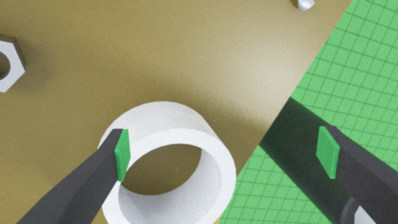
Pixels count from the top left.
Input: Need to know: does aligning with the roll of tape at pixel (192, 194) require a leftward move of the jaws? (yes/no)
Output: Yes
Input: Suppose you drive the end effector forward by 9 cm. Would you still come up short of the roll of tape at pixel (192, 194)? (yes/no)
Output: Yes
